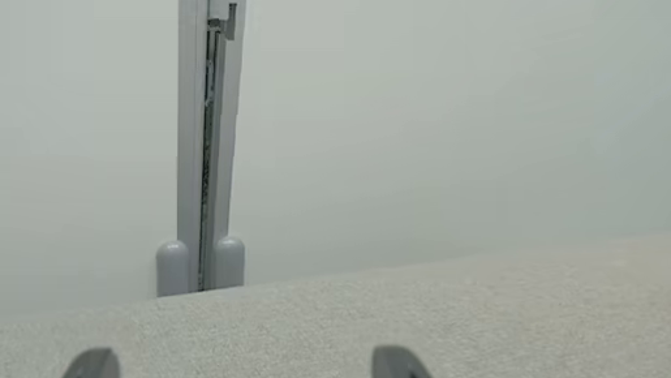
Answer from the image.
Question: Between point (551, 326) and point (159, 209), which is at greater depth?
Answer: Point (159, 209)

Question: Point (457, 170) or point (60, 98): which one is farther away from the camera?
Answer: Point (457, 170)

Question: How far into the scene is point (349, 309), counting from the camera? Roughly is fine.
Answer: 17 inches

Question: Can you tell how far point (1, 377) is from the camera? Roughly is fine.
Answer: 13 inches

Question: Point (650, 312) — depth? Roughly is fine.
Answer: 19 inches

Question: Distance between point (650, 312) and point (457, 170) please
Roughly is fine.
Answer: 17 inches

